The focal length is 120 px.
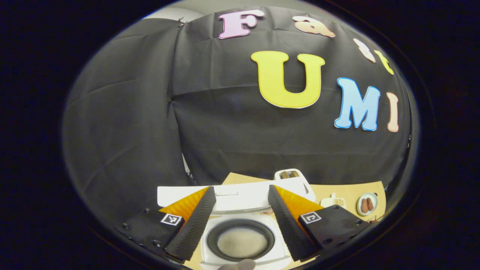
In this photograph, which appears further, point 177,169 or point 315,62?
point 177,169

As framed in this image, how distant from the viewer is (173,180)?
2.269ft

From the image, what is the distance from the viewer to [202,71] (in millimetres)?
517

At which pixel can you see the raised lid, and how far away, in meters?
(240, 198), 0.149 meters

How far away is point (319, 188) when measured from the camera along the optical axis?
508 mm

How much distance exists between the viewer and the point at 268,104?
51.4cm

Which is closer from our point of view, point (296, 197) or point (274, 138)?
point (296, 197)

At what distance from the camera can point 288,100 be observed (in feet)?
1.56

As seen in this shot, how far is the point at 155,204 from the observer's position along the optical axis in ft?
1.70

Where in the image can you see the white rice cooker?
[209, 253]

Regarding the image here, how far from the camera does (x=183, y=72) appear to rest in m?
0.54

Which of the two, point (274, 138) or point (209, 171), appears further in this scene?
point (209, 171)

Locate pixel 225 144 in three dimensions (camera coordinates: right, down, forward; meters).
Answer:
(-0.084, 0.054, 0.669)

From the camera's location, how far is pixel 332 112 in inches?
17.18

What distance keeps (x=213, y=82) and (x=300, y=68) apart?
16.65 inches

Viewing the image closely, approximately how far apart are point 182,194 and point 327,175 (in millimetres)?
818

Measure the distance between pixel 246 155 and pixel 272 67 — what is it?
1.739ft

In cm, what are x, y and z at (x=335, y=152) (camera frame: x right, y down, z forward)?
(54.1, 11.0, 51.3)

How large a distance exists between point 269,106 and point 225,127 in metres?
0.26
